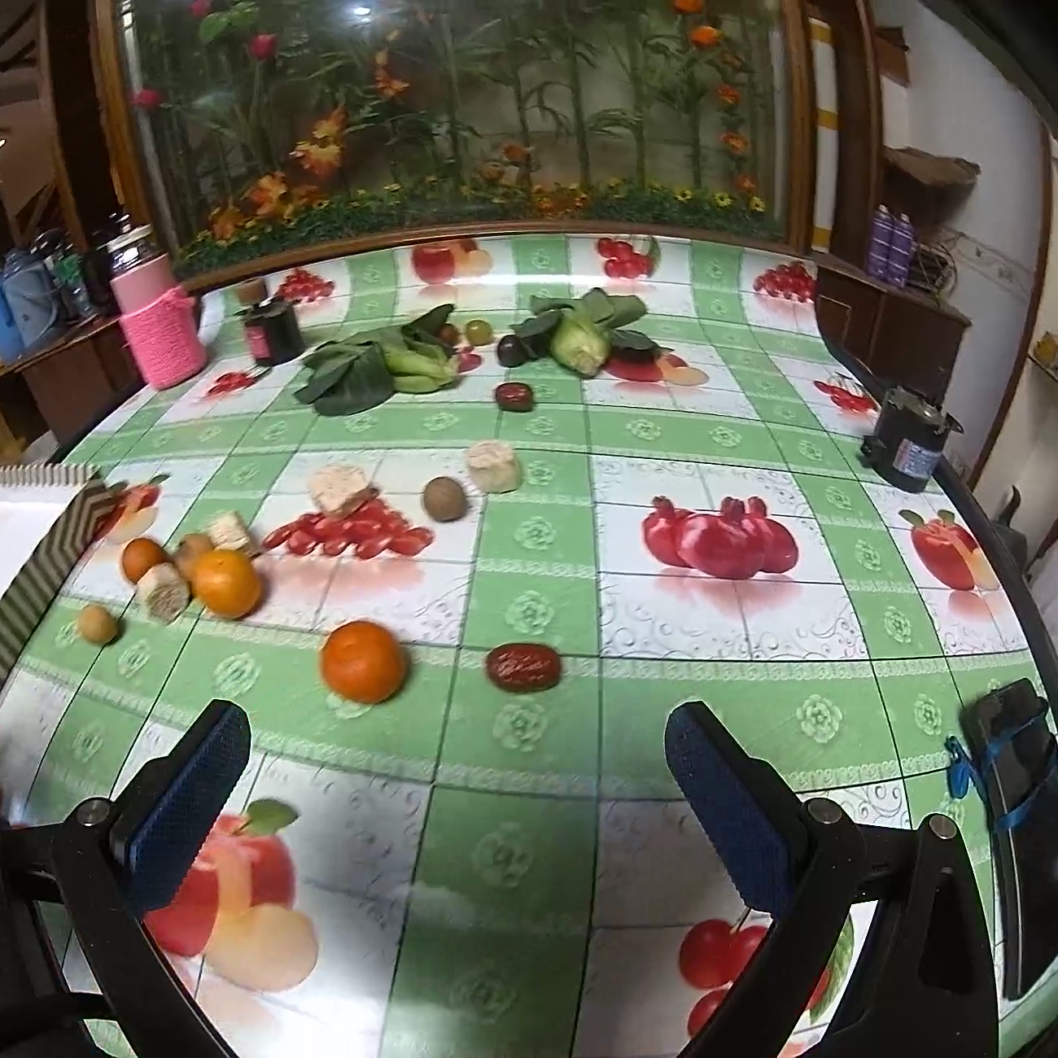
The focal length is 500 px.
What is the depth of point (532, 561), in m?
0.234
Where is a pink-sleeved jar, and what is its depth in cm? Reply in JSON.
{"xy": [157, 326], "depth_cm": 41.3}
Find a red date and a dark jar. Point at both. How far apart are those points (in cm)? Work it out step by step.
Red date: at (523, 668), depth ≈ 17.9 cm
Dark jar: at (273, 332), depth ≈ 42.8 cm
Difference in the image plane ≈ 32.9 cm
Depth difference = 42.8 − 17.9 = 24.9 cm
Straight-line distance = √(difference in the image plane² + depth difference²) = √(32.9² + 24.9²) = 41.3 cm
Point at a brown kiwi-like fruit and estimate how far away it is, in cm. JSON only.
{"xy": [443, 499], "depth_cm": 24.7}
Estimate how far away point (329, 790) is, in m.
0.165
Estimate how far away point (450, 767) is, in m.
0.169
